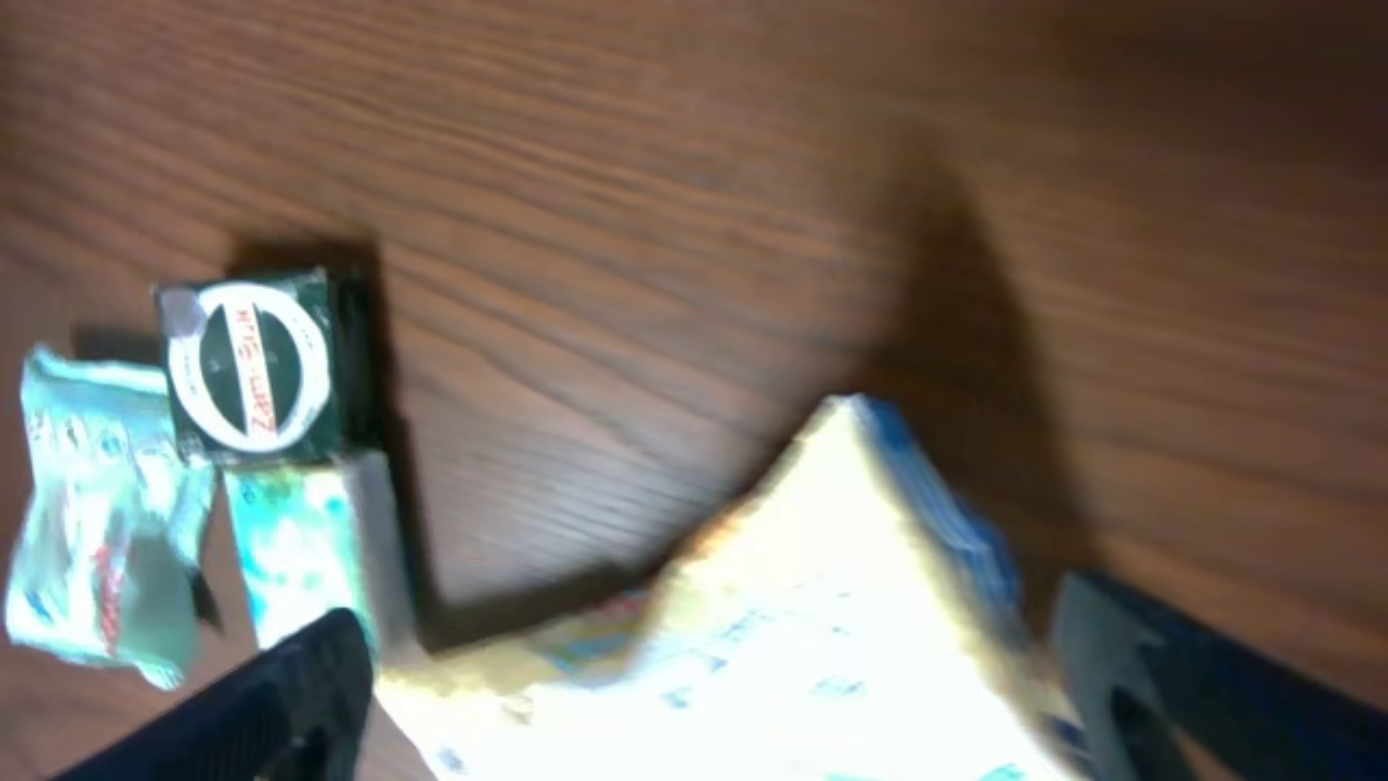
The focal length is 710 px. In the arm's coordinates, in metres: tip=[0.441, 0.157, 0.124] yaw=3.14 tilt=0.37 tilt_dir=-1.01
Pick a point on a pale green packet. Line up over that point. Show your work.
Pale green packet: pixel (98, 597)
Going straight down, the gripper lands at: (753, 497)
Error right in the picture ~ -0.241 m
Error up in the picture ~ -0.061 m
Picture right, in the arm's axes = (cos(yaw), sin(yaw)) = (cos(3.14), sin(3.14)) = (-1.000, 0.002)
Picture up, in the arm's axes = (-sin(yaw), cos(yaw)) = (-0.002, -1.000)
Move = error right * picture right + error up * picture up = -0.241 * (-1.000, 0.002) + (-0.061) * (-0.002, -1.000) = (0.241, 0.061) m
Goal = tip + move = (0.441, 0.157) + (0.241, 0.061) = (0.682, 0.218) m
Length of the move = sqrt(0.241**2 + 0.061**2) = 0.249 m
Lined up to begin with (within 0.02 m)? 0.249 >= 0.02, so no
